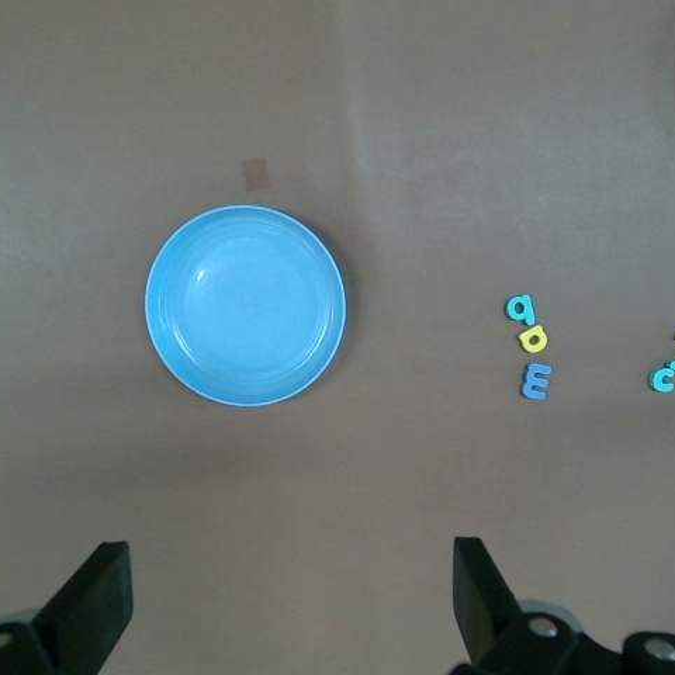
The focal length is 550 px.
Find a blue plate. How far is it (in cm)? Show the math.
Position in the image: (245, 287)
Opposite edges: (145, 305), (345, 305)
Size in pixels = 345 - 145 = 200 px
Real size ≈ 19.7 cm
Distance from the camera = focal length * real size / size in pixels = 550 * 19.7 / 200 = 54.2 cm
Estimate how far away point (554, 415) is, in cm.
57.1
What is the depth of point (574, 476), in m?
0.580
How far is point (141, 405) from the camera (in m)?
0.578
